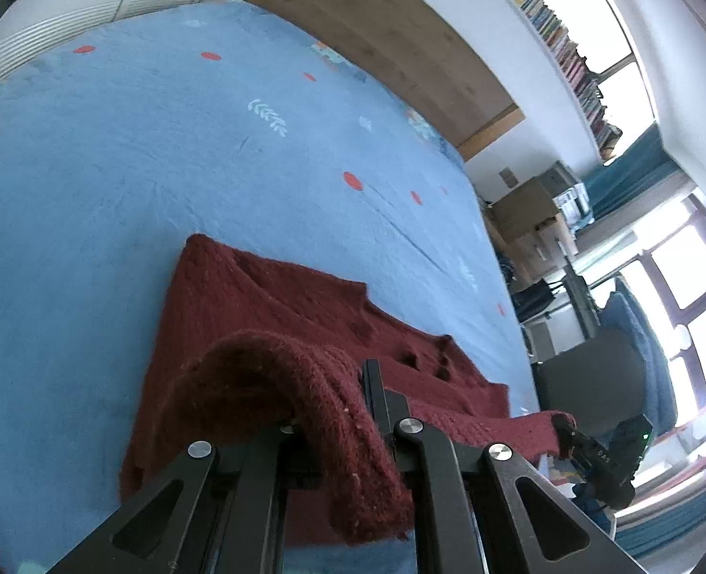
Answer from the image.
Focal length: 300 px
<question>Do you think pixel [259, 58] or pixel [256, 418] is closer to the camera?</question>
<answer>pixel [256, 418]</answer>
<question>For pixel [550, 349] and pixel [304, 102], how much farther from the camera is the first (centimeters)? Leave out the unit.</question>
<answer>105.8</answer>
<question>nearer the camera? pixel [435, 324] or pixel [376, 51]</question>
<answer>pixel [435, 324]</answer>
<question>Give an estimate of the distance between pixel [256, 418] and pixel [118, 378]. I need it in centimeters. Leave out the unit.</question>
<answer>12.4</answer>
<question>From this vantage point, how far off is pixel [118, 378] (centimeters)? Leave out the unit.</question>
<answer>14.1</answer>
